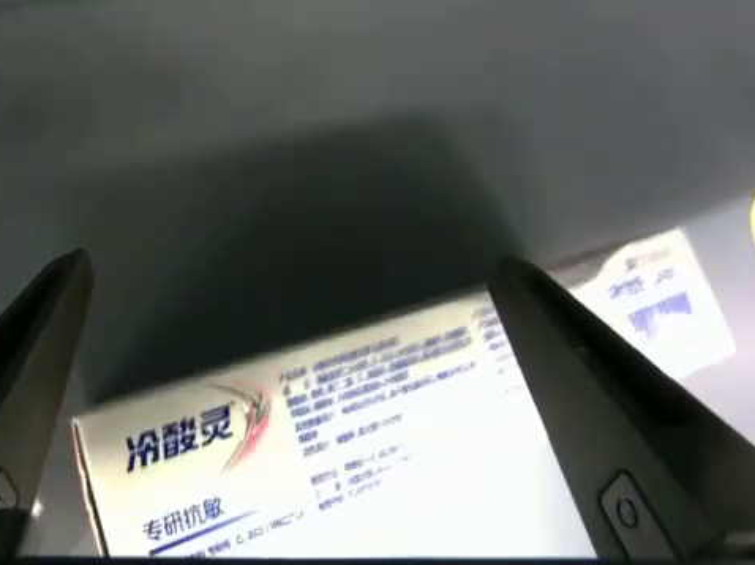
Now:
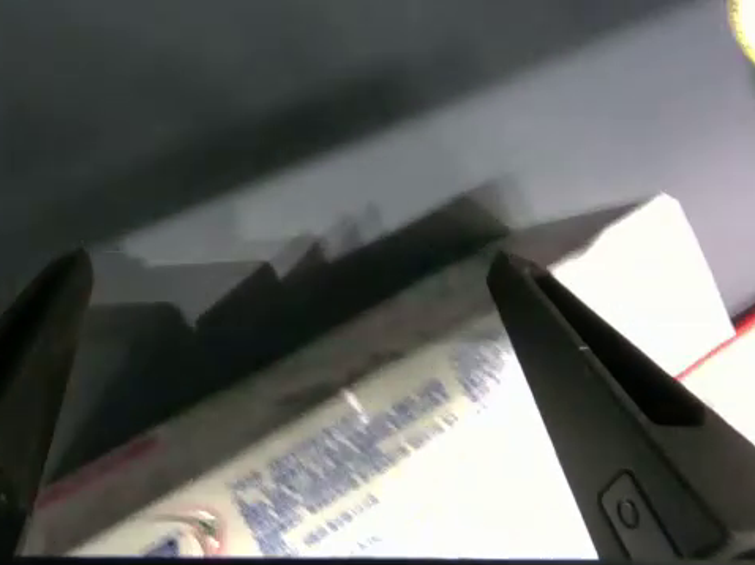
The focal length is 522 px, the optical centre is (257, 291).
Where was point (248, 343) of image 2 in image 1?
hidden
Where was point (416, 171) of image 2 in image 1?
hidden
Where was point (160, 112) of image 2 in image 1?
[225, 305]
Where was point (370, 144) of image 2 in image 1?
hidden
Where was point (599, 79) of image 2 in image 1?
hidden
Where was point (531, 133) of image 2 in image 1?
hidden
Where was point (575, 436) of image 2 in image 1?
on the gripper
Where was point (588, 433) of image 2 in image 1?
on the gripper
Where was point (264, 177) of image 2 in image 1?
hidden
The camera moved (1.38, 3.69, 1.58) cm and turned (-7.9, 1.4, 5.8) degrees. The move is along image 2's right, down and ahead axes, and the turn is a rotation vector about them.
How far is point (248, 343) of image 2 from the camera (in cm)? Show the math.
Match in image 1: hidden, so can't triangulate
Estimated depth ≈ 16.8 cm
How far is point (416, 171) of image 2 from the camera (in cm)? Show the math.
Match in image 1: hidden, so can't triangulate
Estimated depth ≈ 18.3 cm
